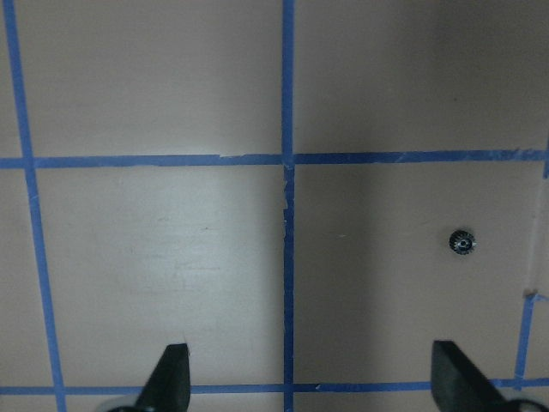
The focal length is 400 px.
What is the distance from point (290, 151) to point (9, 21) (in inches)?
10.61

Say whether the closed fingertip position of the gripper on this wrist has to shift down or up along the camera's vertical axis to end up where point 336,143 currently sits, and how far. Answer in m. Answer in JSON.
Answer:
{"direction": "up", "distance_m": 0.115}

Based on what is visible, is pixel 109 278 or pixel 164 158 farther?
pixel 109 278

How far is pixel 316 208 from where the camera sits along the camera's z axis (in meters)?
0.378

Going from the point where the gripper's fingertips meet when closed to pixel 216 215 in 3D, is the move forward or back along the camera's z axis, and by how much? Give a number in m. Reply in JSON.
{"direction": "forward", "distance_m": 0.220}

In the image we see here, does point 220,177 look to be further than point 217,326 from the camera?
No

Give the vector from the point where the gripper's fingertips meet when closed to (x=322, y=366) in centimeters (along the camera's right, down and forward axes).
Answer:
(3.4, 11.1, 25.5)

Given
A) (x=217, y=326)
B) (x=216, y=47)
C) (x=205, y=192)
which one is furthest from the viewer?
(x=217, y=326)

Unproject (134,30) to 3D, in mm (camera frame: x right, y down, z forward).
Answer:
(-125, -152, 345)

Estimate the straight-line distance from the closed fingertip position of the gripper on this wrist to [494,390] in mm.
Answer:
70

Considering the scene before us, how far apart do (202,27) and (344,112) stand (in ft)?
0.475

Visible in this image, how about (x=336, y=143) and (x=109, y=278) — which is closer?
(x=336, y=143)

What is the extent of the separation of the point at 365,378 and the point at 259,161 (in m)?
0.254

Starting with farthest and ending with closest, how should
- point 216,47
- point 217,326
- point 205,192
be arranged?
point 217,326 → point 205,192 → point 216,47

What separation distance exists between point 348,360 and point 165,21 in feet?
1.215

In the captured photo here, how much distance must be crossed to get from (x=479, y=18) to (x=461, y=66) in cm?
4.2

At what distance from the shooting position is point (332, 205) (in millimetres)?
378

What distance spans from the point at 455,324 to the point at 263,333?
0.641 feet

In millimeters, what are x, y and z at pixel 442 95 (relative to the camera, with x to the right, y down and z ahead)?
(147, -98, 355)

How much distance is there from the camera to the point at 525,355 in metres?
0.411

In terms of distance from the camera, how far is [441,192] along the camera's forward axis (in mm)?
374

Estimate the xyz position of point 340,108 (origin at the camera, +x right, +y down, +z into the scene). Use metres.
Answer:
(0.057, -0.087, 0.358)

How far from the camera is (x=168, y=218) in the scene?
0.381 m

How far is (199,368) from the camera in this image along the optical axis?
41.6cm

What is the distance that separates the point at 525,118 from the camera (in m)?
0.359

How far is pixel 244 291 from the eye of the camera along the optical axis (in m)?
0.398

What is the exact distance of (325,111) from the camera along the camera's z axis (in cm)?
35.9
